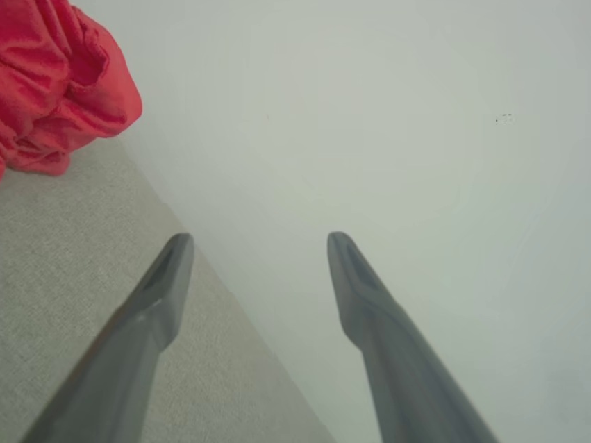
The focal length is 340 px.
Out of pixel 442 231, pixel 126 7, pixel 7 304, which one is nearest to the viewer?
pixel 7 304

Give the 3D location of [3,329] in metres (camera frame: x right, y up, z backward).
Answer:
(-0.163, -0.061, -0.174)

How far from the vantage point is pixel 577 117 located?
0.605 meters

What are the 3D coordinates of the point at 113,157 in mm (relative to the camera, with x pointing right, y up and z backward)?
(-200, 70, -359)

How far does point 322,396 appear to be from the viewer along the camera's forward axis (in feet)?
2.649

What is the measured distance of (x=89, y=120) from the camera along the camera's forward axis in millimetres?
231

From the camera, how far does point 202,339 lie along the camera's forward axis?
344 millimetres

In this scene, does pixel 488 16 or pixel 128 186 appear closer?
pixel 128 186

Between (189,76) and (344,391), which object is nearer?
(189,76)

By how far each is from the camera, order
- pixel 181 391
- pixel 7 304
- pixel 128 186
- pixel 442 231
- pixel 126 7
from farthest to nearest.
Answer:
pixel 442 231
pixel 126 7
pixel 128 186
pixel 181 391
pixel 7 304

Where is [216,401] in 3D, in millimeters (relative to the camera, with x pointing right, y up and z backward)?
(-75, -170, -313)

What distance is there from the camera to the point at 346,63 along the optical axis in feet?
1.831

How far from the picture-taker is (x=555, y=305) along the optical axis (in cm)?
74.4

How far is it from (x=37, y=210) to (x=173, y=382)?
17.3cm

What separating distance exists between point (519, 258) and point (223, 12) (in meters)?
0.714

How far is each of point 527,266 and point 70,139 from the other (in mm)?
804

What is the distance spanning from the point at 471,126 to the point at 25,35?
0.629m

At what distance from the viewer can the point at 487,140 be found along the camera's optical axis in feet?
2.011

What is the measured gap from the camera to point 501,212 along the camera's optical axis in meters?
0.662

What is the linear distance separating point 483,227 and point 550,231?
13.8cm

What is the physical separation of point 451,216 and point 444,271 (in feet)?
0.386

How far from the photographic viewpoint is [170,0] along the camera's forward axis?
514 millimetres

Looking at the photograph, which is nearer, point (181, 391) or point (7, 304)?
point (7, 304)
